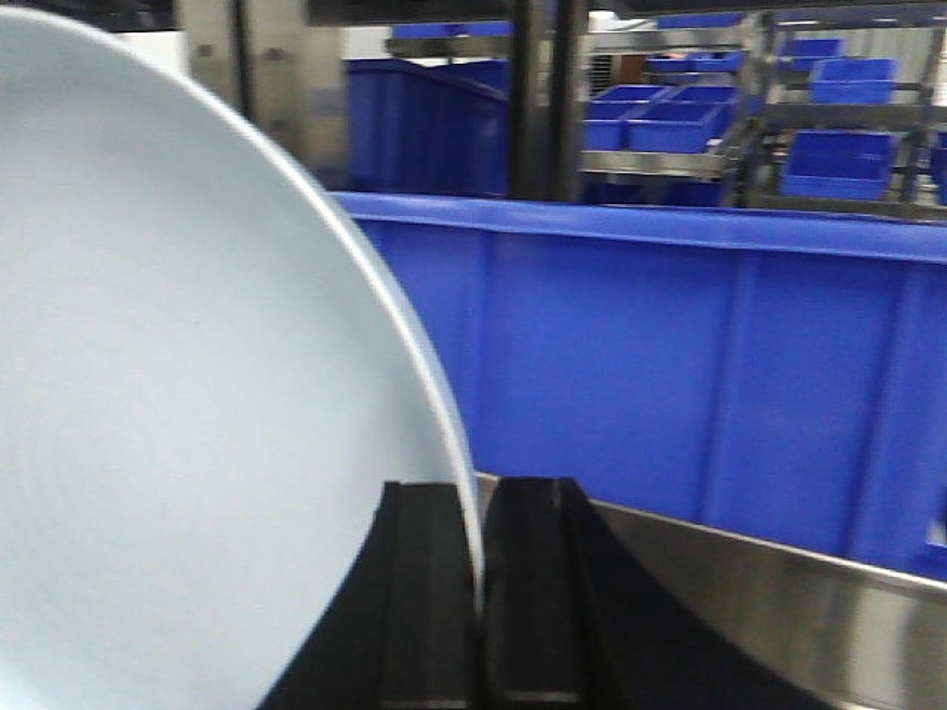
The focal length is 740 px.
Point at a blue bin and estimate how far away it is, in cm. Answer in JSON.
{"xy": [731, 370], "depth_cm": 34.7}
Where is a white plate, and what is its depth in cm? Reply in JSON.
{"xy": [222, 377], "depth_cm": 15.5}
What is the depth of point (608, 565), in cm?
8.9
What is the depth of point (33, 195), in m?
0.160
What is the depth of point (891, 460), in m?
0.324
